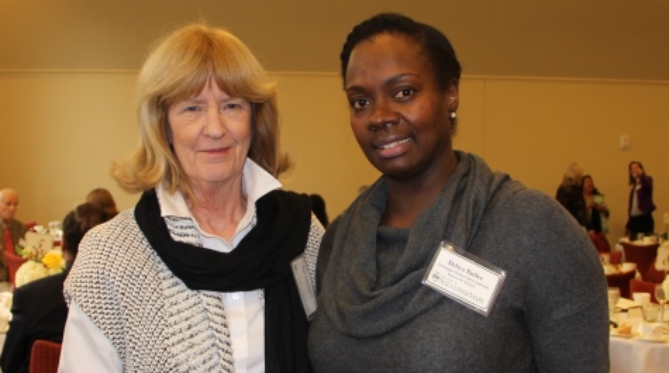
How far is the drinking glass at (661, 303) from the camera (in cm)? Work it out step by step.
Endpoints: (658, 284), (664, 321)
Actual span ≈ 25.9 cm
Span in the image = √((664 − 658)² + (321 − 284)²) = 37 px
Focal length ≈ 720 px
Distance = focal length × actual span ÷ span in the image = 720 × 25.9 ÷ 37 = 504.0 cm
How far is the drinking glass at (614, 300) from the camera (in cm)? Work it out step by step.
Endpoints: (608, 287), (610, 318)
Actual span ≈ 21.5 cm
Span in the image = √((610 − 608)² + (318 − 287)²) = 31 px
Distance = focal length × actual span ÷ span in the image = 720 × 21.5 ÷ 31 = 499.4 cm
